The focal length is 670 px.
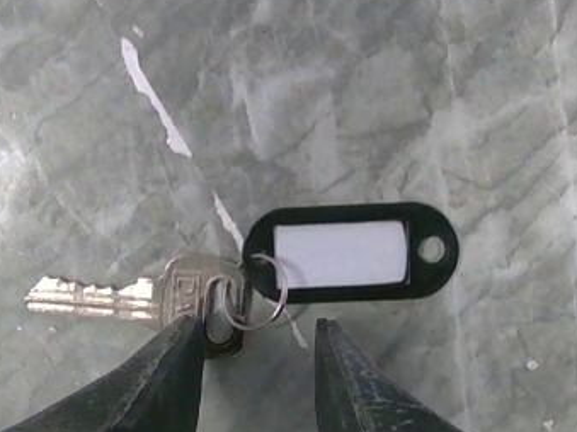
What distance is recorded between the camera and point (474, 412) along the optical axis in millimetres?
152

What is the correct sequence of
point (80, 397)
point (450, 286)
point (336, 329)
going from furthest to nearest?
point (450, 286), point (336, 329), point (80, 397)

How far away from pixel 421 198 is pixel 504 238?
0.021 metres

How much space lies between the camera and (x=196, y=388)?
0.130 metres

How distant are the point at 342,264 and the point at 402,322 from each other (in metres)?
0.020

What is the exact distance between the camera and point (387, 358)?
0.153 meters

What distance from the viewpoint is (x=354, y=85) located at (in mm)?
152

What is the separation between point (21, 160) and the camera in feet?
0.517

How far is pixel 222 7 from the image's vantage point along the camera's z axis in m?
0.154

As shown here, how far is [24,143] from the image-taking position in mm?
157

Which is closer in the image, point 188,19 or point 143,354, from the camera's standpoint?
point 143,354

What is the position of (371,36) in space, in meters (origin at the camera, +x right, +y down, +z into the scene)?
(0.019, -0.040, 0.152)

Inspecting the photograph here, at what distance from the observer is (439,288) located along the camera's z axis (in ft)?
0.497

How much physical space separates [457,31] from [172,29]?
0.064 meters

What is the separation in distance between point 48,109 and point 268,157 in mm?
53

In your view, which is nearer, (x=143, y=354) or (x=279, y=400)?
(x=143, y=354)

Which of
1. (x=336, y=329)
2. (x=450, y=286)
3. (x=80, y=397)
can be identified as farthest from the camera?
(x=450, y=286)

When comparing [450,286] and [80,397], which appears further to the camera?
[450,286]

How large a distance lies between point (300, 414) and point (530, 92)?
90mm

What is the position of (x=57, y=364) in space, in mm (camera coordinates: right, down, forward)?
(-56, 36, 158)

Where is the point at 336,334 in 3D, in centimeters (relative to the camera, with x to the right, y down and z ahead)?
(0.9, 2.3, 12.8)

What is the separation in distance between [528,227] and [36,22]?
0.122m

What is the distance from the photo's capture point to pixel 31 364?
15.9 cm
